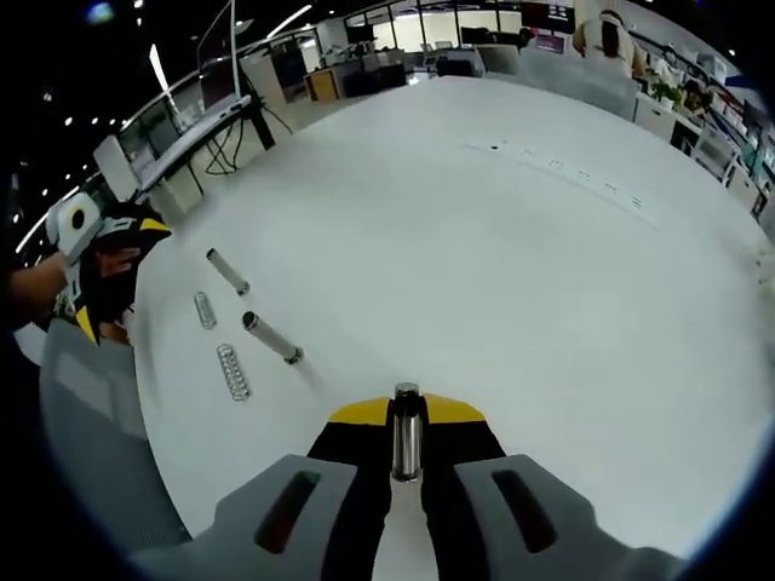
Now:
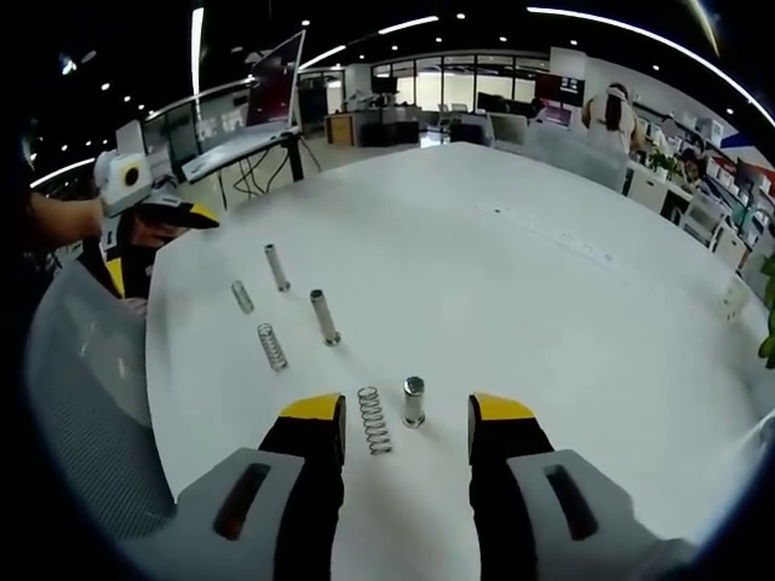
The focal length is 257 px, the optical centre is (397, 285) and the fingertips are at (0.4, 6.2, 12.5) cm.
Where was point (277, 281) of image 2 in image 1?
[234, 284]
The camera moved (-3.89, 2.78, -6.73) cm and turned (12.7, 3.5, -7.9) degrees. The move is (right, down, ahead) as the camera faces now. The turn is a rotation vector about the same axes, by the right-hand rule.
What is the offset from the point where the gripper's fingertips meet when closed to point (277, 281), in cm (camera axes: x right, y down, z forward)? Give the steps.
Same point in image 1: (234, 284)
Lens distortion: too large to triangulate
Estimated depth: about 27.5 cm
Right of the camera: about -13.9 cm
Down from the camera: about -0.5 cm
From the fingertips = (right, down, depth) - fingertips = (-13.9, -0.5, 27.5) - (0.4, 6.2, 12.5) = (-14.3, -6.7, 15.0) cm
Is that point where the fingertips would close? no
